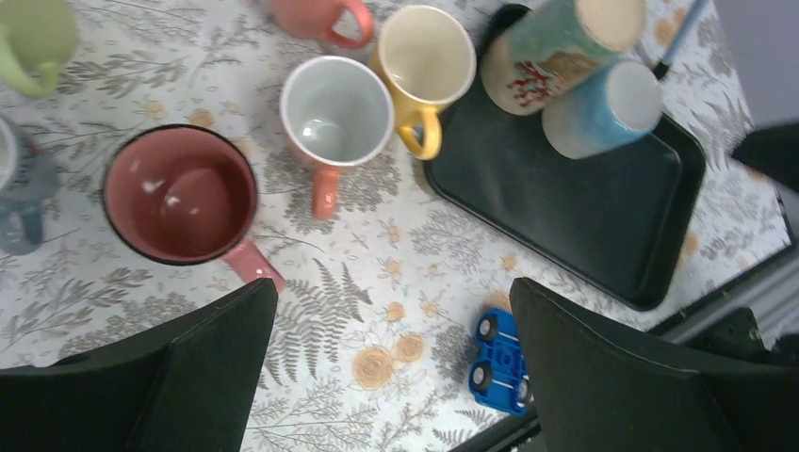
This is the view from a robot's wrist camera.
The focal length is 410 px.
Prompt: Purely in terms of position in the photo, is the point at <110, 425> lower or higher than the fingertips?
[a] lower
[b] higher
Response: [a] lower

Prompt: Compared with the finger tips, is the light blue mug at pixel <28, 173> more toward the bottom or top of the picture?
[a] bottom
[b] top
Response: [b] top

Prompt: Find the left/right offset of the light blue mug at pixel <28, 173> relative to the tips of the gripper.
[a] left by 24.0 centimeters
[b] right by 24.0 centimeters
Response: [a] left by 24.0 centimeters

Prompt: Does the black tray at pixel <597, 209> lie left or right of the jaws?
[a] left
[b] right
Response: [b] right

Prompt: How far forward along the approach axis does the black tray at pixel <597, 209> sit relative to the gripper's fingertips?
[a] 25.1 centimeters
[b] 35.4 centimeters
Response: [a] 25.1 centimeters

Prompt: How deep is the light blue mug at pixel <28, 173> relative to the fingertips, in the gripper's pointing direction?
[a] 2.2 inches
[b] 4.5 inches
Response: [b] 4.5 inches

